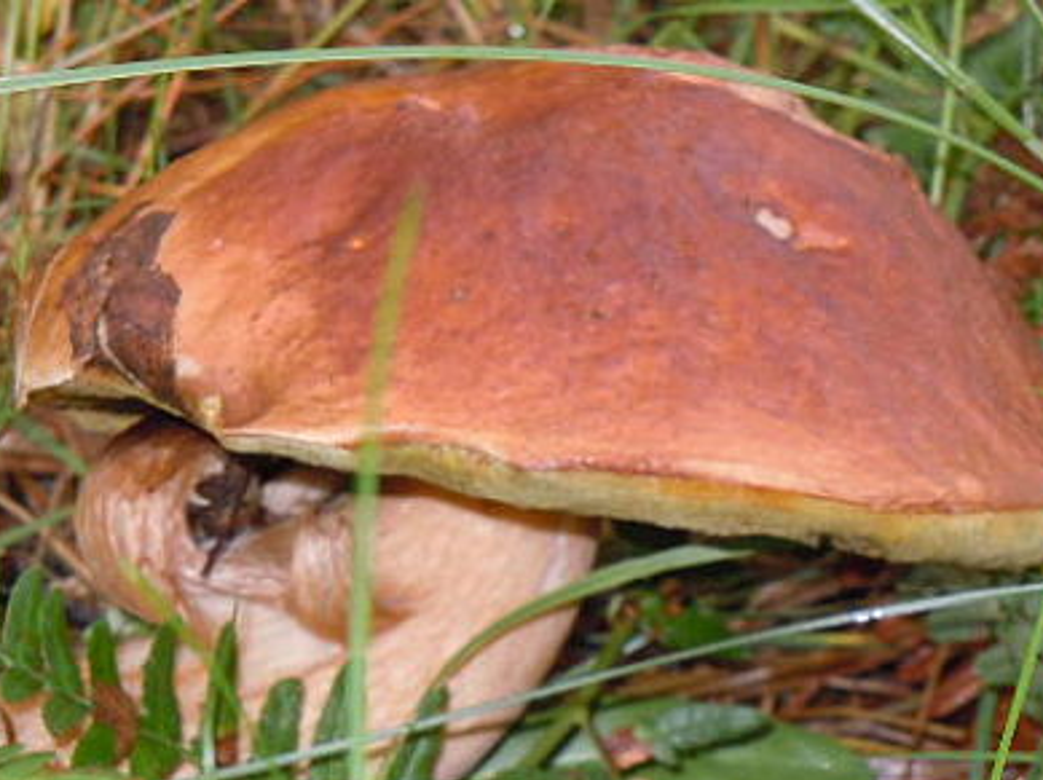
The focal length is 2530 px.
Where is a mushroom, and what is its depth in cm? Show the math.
Location: (534, 360)
Edges: (20, 384), (1033, 336)
Span in the image = sqrt((1033 - 20)^2 + (384 - 336)^2) = 1014 px
Real span ≈ 13.6 cm
Depth = focal length * real span / span in the image = 2530 * 13.6 / 1014 = 33.9 cm
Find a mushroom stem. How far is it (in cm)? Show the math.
Location: (298, 599)
Edges: (14, 727), (588, 566)
Span in the image = sqrt((588 - 14)^2 + (727 - 566)^2) = 596 px
Real span ≈ 9.1 cm
Depth = focal length * real span / span in the image = 2530 * 9.1 / 596 = 38.6 cm
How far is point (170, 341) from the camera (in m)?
0.339
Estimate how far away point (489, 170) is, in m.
0.338
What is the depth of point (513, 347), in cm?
31.9
